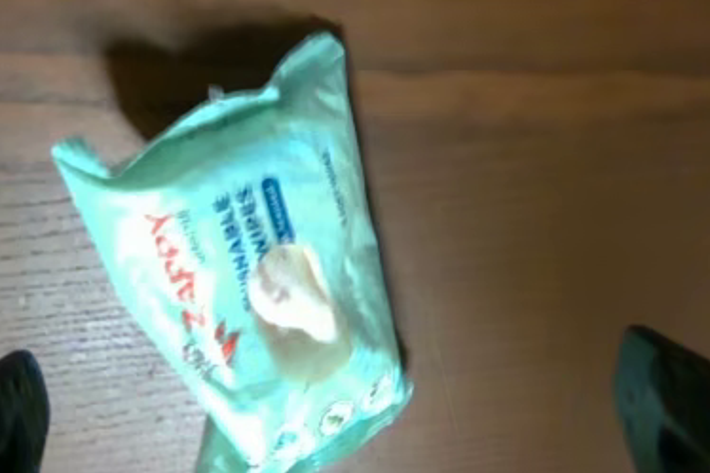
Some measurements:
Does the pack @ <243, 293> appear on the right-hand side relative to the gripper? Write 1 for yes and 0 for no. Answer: 0
